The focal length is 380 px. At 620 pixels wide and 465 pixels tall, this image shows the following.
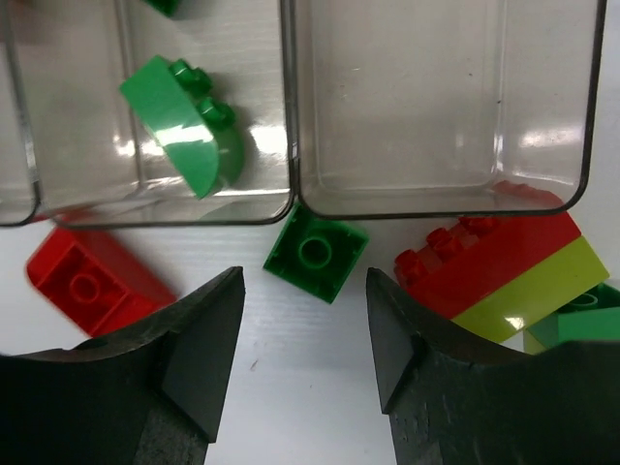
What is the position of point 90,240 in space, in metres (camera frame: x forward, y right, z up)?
(0.162, -0.098, -0.005)

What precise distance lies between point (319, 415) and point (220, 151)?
137 millimetres

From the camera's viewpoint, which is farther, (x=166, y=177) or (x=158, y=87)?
(x=166, y=177)

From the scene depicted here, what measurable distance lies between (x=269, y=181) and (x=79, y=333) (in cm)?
12.6

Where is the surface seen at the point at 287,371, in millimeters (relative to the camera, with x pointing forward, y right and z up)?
(186, -15, -69)

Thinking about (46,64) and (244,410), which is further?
(244,410)

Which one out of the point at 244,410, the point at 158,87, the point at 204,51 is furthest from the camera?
the point at 244,410

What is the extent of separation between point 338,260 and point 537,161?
93 mm

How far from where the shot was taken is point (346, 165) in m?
0.164

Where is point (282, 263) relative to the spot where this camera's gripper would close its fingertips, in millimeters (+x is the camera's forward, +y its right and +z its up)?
(6, -9, 6)

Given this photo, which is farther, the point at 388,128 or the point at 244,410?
the point at 244,410

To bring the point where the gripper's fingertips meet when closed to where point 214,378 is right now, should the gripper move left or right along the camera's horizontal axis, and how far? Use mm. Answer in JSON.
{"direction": "left", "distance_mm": 25}

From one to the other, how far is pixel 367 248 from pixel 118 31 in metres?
0.142

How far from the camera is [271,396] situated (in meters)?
0.189

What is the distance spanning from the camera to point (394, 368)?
3.64 inches

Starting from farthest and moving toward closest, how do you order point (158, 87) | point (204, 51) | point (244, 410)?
point (244, 410) → point (204, 51) → point (158, 87)

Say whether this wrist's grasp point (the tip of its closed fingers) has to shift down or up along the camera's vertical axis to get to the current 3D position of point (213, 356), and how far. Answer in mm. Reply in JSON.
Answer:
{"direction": "down", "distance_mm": 17}

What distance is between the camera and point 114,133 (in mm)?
168

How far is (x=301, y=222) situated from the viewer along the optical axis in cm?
15.0

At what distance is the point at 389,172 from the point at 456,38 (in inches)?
2.32

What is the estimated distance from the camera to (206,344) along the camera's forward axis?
0.103m

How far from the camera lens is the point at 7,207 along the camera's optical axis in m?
0.180

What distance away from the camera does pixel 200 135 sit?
0.430 feet

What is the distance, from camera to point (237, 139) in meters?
0.153

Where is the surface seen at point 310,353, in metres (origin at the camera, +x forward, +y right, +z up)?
(0.183, -0.004, -0.059)

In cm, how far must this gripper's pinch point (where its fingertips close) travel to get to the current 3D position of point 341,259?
1.7

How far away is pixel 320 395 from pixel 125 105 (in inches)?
6.40
